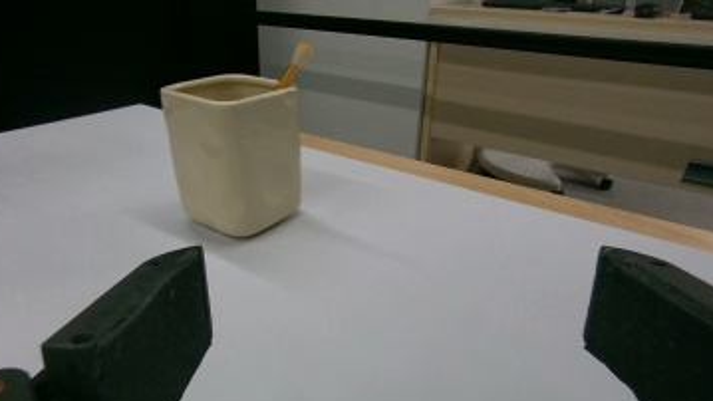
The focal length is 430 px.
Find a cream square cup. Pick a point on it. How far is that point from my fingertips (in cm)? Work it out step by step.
Where the fingertips would meet: at (392, 262), depth: about 11.2 cm
Cream square cup: at (231, 118), depth: about 28.3 cm
Ahead = object depth - fingertip depth = 28.3 - 11.2 = 17.1 cm
Right of the fingertips: about -9.2 cm
Down from the fingertips: about -8.5 cm
Straight-line distance = sqrt(ahead^2 + right^2 + down^2) = sqrt(17.1^2 + (-9.2)^2 + (-8.5)^2) = 21.2 cm
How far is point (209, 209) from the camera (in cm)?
32.8
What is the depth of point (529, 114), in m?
1.35
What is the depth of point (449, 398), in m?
0.21
